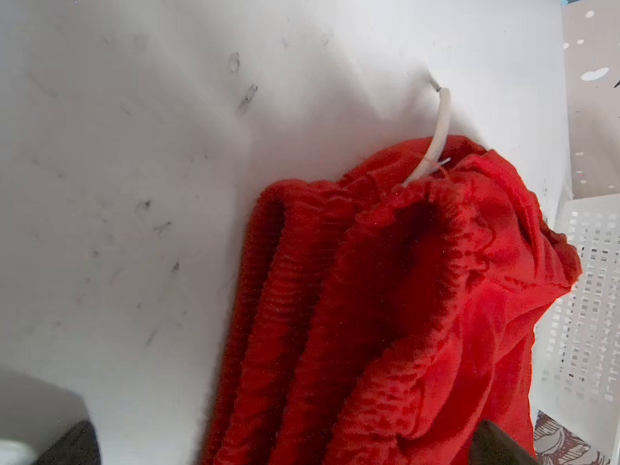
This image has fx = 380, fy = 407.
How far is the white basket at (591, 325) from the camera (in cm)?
46.1
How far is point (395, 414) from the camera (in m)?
0.105
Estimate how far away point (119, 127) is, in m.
0.091
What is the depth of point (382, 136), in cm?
17.8
